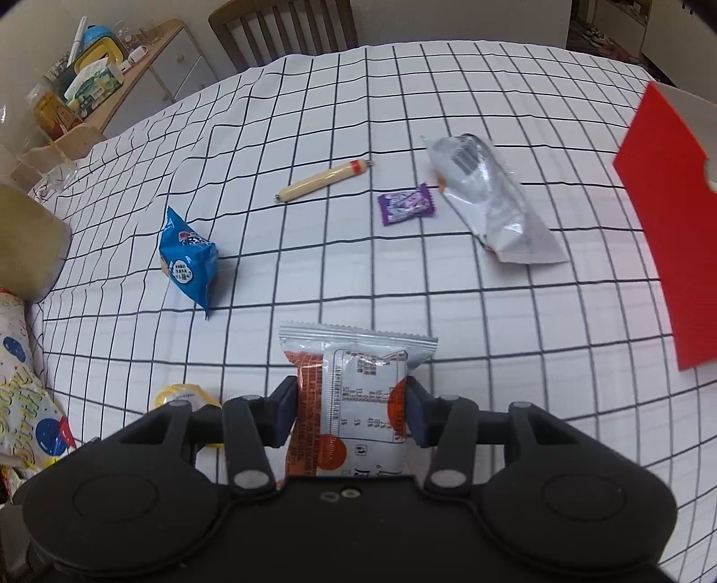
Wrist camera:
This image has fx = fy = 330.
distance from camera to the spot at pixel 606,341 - 19 centimeters
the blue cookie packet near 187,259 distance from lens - 23 centimeters
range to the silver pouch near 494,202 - 23 centimeters
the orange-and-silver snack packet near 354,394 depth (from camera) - 13 centimeters
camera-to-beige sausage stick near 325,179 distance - 28 centimeters
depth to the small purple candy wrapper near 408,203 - 25 centimeters
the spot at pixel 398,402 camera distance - 13 centimeters
